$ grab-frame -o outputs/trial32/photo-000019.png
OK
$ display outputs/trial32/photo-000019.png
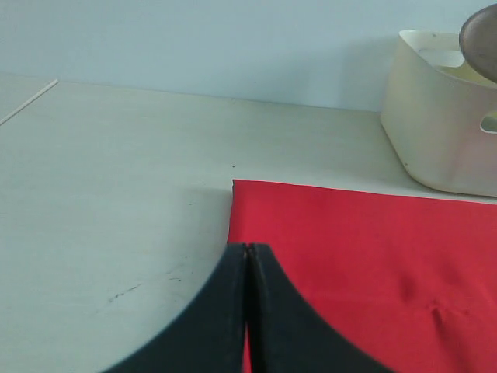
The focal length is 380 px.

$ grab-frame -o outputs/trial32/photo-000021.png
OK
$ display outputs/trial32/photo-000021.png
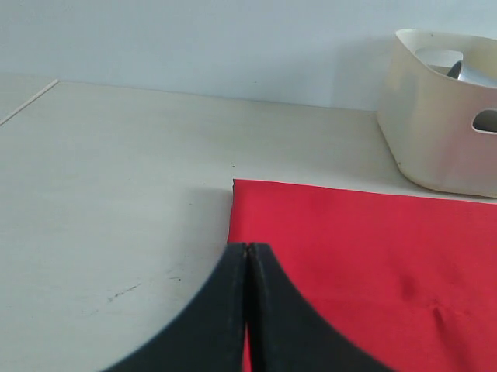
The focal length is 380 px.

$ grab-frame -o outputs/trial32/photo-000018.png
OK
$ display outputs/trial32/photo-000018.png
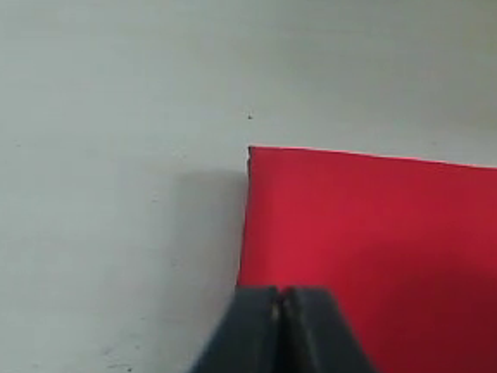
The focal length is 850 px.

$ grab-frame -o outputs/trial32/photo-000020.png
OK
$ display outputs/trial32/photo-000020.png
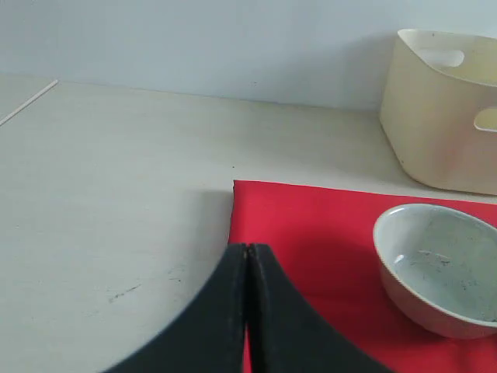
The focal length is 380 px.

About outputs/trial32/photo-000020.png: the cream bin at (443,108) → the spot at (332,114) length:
9in.
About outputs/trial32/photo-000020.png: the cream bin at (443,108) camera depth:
17in.
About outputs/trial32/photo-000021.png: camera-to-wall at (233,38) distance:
25in.
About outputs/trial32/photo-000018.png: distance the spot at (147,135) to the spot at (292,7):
8in.
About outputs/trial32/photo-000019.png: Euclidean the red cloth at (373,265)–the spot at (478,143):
8in.
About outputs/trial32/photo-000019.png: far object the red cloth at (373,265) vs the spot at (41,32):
The spot at (41,32).
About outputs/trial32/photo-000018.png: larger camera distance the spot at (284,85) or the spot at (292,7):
The spot at (292,7).
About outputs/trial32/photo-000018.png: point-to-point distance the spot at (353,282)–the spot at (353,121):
6in.
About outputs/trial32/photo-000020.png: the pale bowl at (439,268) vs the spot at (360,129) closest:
The pale bowl at (439,268).
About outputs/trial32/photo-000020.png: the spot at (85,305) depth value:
12in.
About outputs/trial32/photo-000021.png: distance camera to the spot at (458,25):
23in.
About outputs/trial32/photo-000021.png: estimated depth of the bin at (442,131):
17in.
